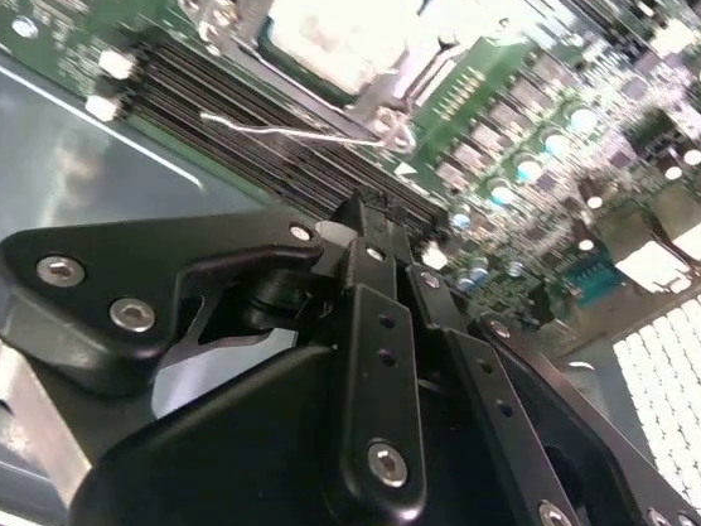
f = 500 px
### depth of the surface at column 230, row 265
(in inches) Digits only.
3.6

### From the camera, how far is the surface at column 378, row 20? (in inches) Digits only.
6.5

### is the surface at column 251, row 418 nearer to camera compared to the surface at column 609, row 23
(yes/no)
yes

### Estimate the distance from the camera to the surface at column 499, row 420. (in inches) Digits only.
3.2

### Give the 3D distance separating the surface at column 499, row 420 and the surface at column 251, row 418. (in inches) Digits only.
1.5

### What distance separates the surface at column 241, row 264 from the camera? (in inches) Digits only.
3.7

### Taking depth into account, what's the distance between the surface at column 609, row 23 and the surface at column 378, row 20? (in inches) Digits only.
3.0

